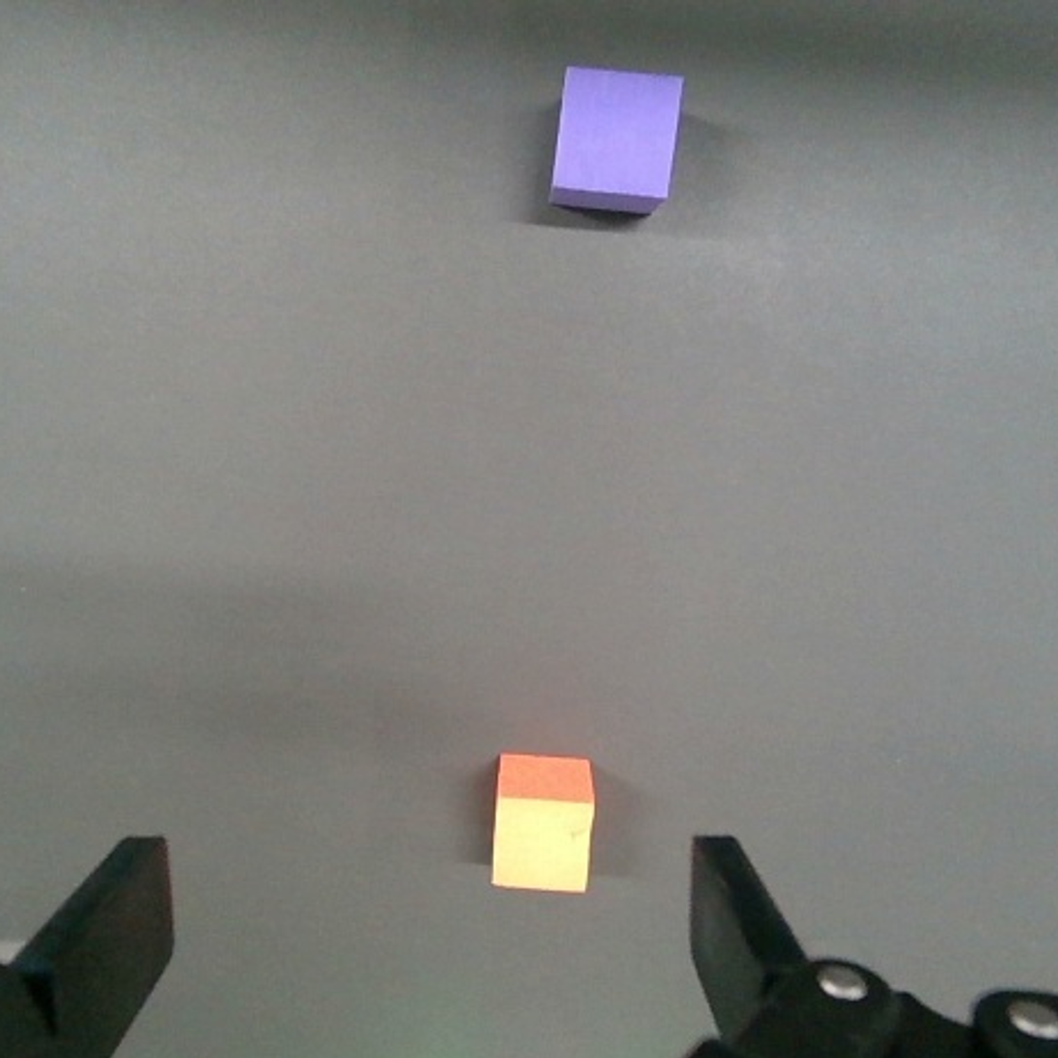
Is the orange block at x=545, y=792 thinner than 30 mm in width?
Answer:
no
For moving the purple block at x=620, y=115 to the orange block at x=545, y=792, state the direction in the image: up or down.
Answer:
down
